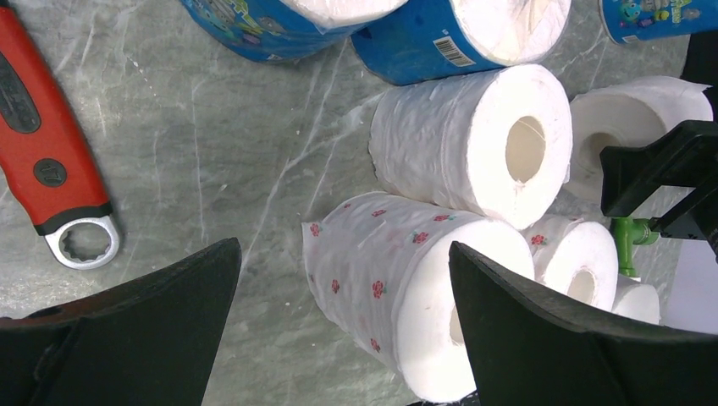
Input: Suppose the image is rotated 180 degrees. Which of the plain white roll at 470,144 or the white paper roll at 378,244 would end up nearer the top edge?
Output: the white paper roll
Input: If I widen the canvas only on the side where the plain white roll at 470,144 lies relative to the gripper, do I extend the right or left edge?
Output: right
